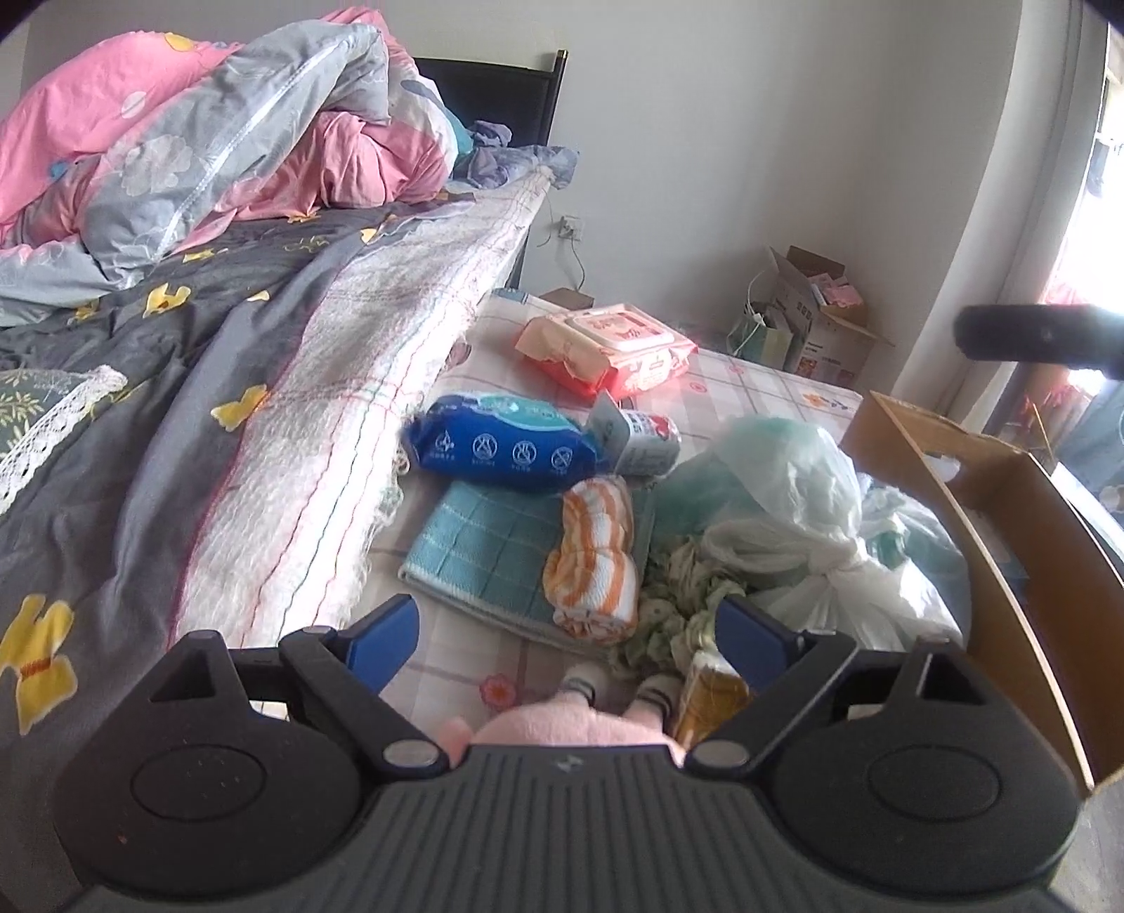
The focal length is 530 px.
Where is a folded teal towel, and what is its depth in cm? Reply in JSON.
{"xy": [485, 555], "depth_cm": 32.0}
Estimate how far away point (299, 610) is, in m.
0.209
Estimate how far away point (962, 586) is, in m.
0.254
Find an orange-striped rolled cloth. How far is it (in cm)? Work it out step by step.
Position in the image: (597, 562)
Opposite edges: (544, 565), (632, 557)
Span in pixels = √((632 - 544)² + (565 - 557)²) = 88 px
Actual span ≈ 5.1 cm
Depth = focal length · actual span / span in pixels = 530 · 5.1 / 88 = 30.7 cm
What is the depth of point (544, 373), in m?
0.528
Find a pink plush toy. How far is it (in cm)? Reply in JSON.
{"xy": [562, 727], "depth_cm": 18.5}
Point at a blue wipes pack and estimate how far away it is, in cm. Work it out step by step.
Position in the image: (499, 449)
Opposite edges: (410, 425), (602, 455)
Span in pixels = √((602 - 410)² + (455 - 425)²) = 194 px
Actual span ≈ 13.3 cm
Depth = focal length · actual span / span in pixels = 530 · 13.3 / 194 = 36.3 cm
